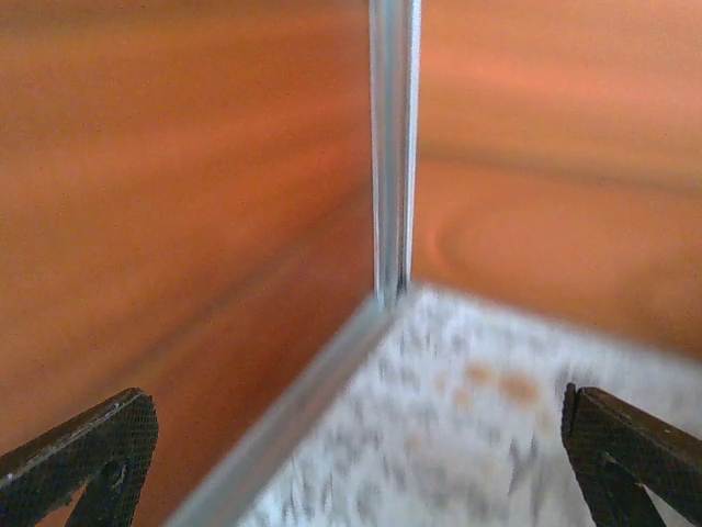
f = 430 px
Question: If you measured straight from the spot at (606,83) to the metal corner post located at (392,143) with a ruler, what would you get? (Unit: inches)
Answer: 8.4 inches

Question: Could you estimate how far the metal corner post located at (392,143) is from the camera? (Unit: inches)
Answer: 19.2 inches

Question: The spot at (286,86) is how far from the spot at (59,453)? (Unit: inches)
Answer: 12.9 inches

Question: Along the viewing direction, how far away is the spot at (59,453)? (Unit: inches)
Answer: 2.6 inches

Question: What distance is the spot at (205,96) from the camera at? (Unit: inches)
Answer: 11.1 inches

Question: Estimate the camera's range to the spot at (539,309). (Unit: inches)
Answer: 20.3 inches

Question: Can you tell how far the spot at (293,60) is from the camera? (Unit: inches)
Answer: 13.5 inches

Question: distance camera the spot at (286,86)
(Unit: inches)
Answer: 13.6 inches

